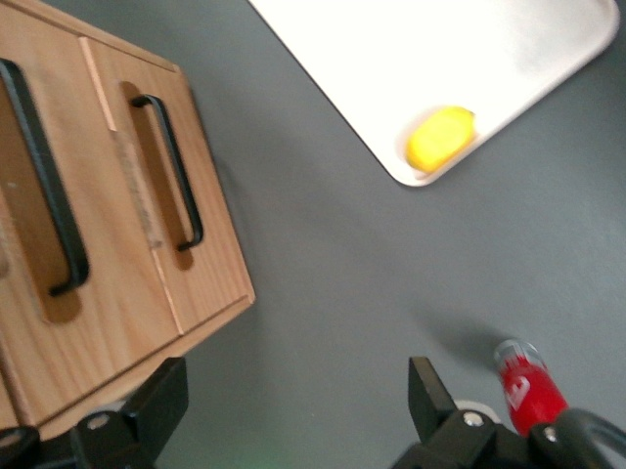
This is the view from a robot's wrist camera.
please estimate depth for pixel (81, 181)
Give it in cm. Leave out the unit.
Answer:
32
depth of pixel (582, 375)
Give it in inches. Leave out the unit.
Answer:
17
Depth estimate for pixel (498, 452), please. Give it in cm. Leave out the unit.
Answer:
9
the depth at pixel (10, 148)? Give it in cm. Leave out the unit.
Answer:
26
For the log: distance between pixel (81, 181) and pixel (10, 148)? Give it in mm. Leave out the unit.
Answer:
57
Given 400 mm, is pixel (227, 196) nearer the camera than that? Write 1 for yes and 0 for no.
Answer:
0
